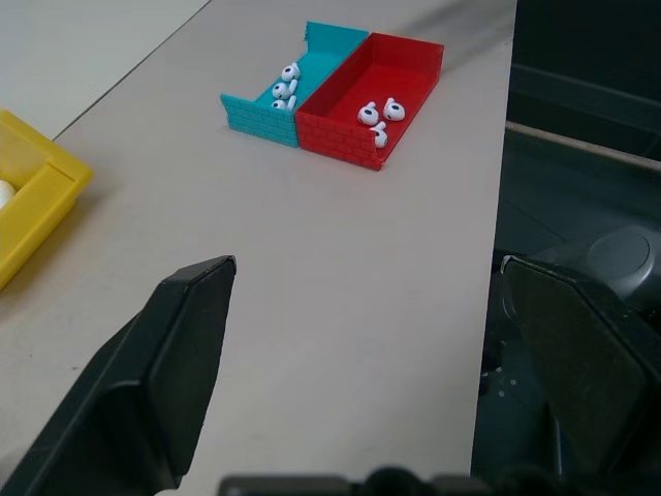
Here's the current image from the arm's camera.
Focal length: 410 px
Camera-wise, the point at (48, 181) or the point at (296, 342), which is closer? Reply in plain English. Depth-wise, of the point at (48, 181) and the point at (296, 342), the nearer is the point at (296, 342).
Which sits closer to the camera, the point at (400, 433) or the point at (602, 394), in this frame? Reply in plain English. Looking at the point at (400, 433) and the point at (602, 394), the camera sits closer to the point at (602, 394).
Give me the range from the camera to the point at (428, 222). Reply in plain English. The point at (428, 222) is at a depth of 27 centimetres.
